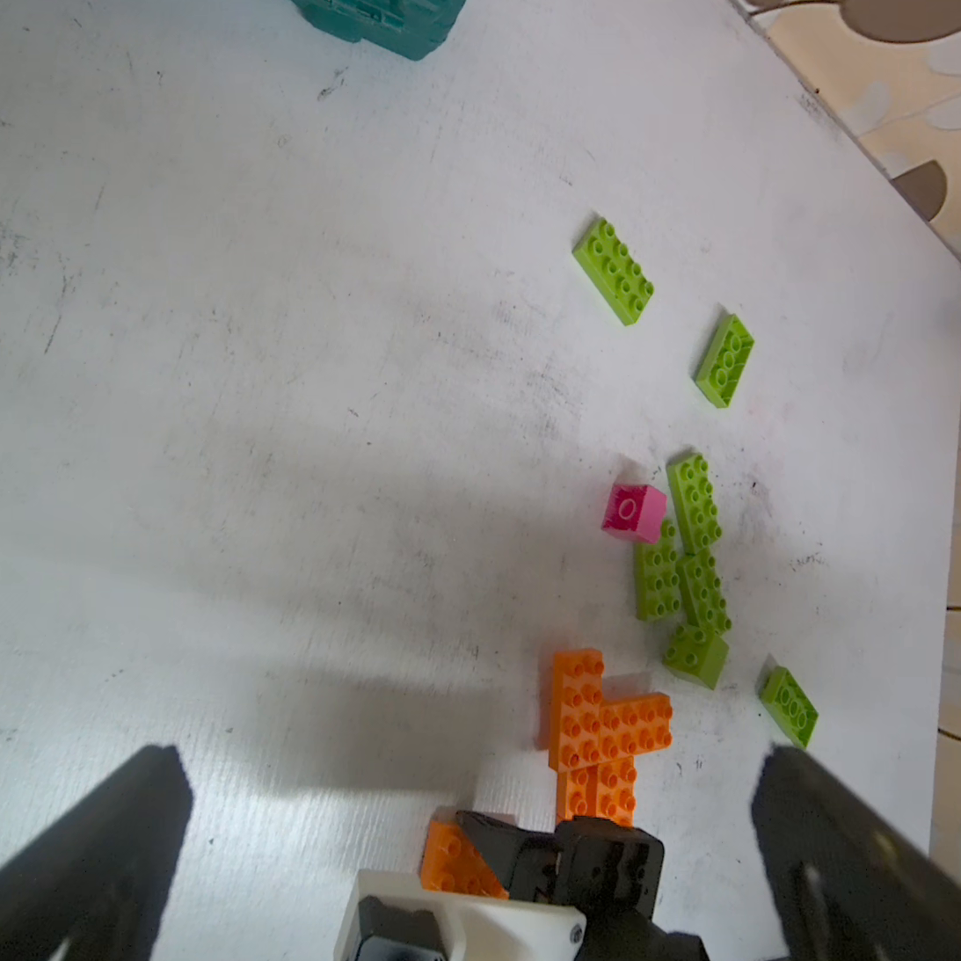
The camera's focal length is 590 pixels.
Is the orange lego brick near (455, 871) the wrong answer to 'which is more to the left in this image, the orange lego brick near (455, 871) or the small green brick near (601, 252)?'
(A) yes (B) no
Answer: B
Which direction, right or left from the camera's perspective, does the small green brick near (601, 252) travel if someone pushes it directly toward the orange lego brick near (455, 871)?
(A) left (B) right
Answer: A
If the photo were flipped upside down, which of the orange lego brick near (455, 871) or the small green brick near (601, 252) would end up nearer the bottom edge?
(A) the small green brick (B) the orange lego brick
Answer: A
